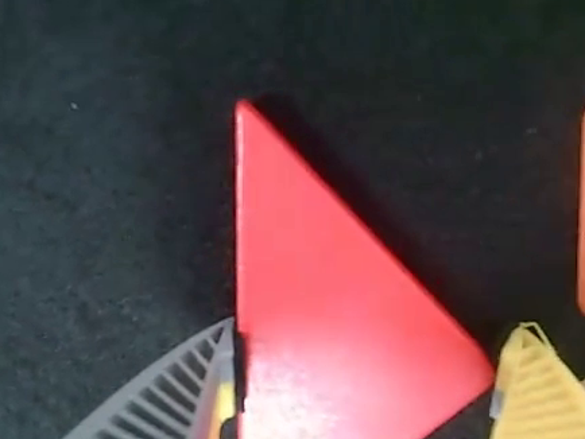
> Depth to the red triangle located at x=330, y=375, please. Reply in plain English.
Approximately 11.9 centimeters.
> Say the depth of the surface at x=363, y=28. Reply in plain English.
The camera is 10.1 centimeters from the surface at x=363, y=28.
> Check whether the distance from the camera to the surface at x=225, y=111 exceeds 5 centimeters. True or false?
True.
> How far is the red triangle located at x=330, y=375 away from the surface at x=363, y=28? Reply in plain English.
They're about 6.4 centimeters apart.
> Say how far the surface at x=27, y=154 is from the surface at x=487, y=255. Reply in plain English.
My estimate is 8.5 centimeters.
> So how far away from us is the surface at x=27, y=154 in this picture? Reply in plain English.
It's roughly 11.1 centimeters from the lens.
